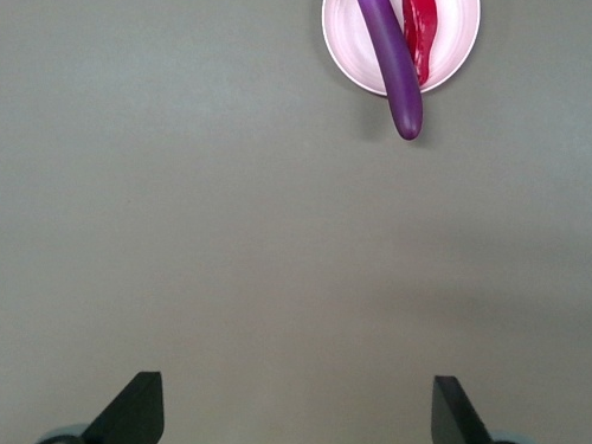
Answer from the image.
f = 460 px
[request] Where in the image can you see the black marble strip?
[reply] I don't see a black marble strip.
[request] Where along the depth axis is the chili, counting from the camera? (in cm) Round it. Tell me briefly.
[reply] About 56 centimeters from the camera.
[request] Of the two, the surface at (7, 412) and the pink plate, which is closest to the camera? Tell me briefly.
[reply] Looks like the pink plate.
